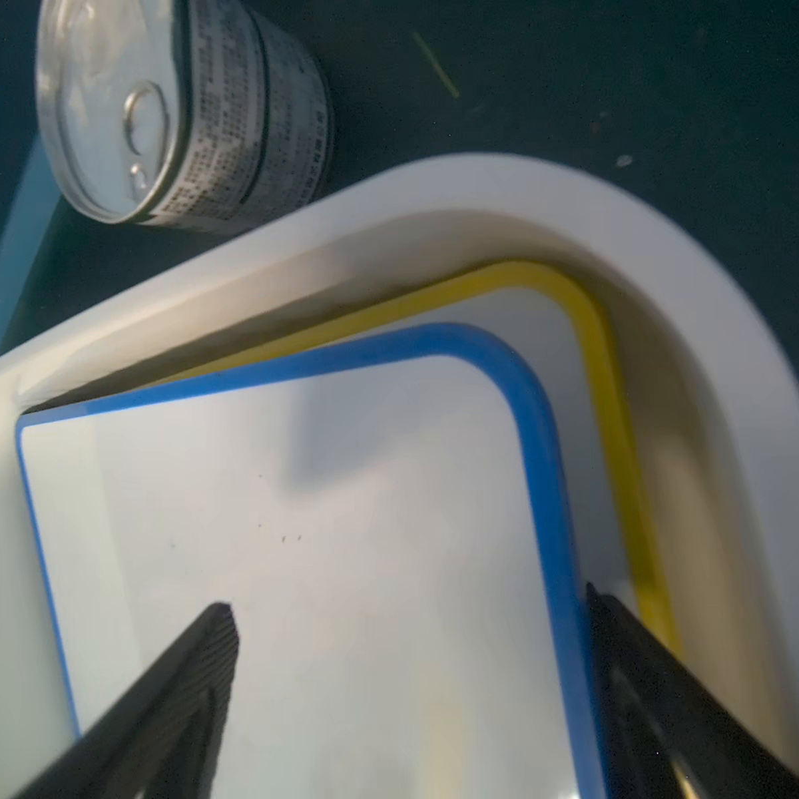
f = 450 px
Q1. Which of the whiteboard @ (311, 519) and the silver can @ (182, 118) sits nearer to my fingertips? Answer in a sentence.
A1. Measured against the whiteboard @ (311, 519) and the silver can @ (182, 118), the gripper tips sit closer to the whiteboard.

